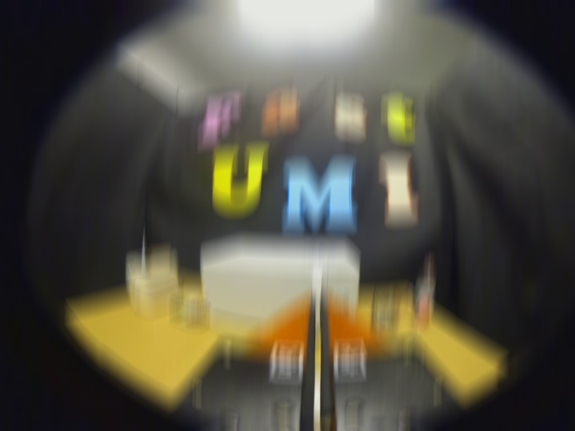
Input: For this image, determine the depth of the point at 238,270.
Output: 0.432 meters.
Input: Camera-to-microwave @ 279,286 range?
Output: 0.416 meters.
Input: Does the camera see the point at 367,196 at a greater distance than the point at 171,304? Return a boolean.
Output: True
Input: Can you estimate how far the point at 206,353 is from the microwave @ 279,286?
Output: 0.276 meters.
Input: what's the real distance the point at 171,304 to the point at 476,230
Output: 1.197 meters.
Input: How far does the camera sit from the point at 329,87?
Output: 0.971 meters.
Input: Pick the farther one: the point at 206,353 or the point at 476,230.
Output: The point at 476,230.
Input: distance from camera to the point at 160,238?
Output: 0.946 meters.
